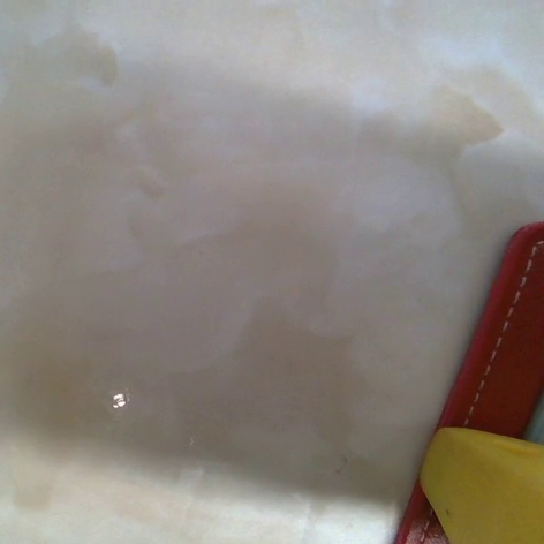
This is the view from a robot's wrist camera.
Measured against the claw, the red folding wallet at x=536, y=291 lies right.
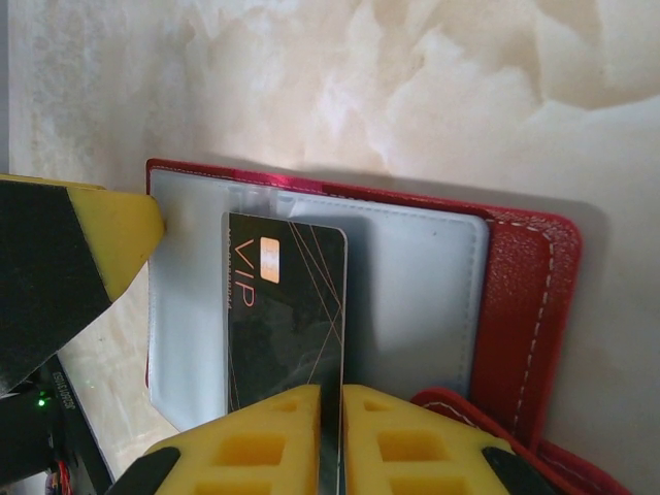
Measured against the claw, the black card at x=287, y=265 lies left.
